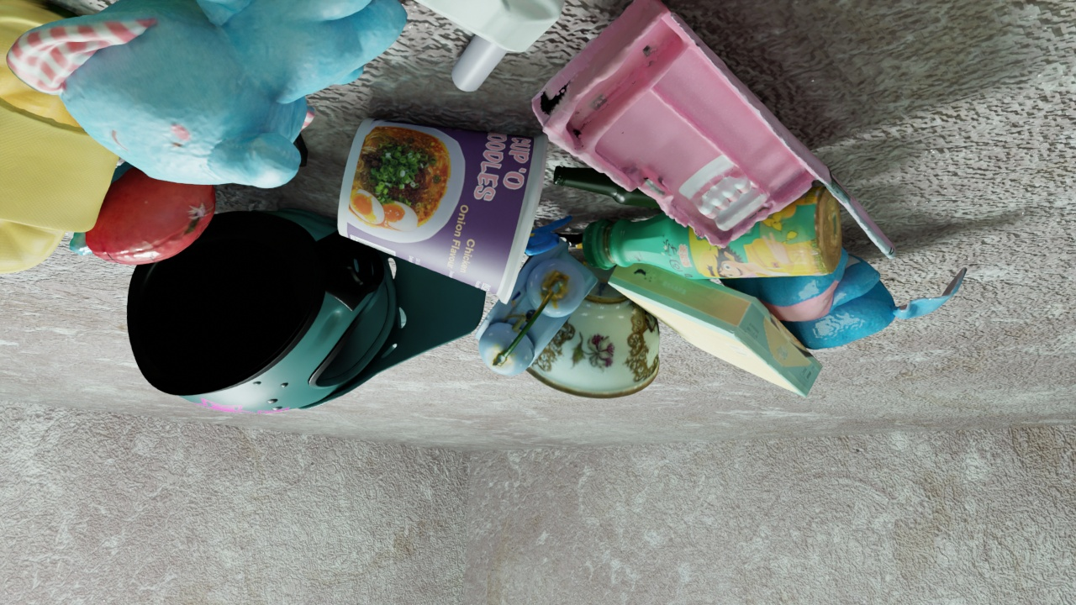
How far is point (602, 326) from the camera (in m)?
0.759
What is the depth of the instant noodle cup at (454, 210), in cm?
52.7
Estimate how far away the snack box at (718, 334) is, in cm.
73.9
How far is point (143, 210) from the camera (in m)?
0.545
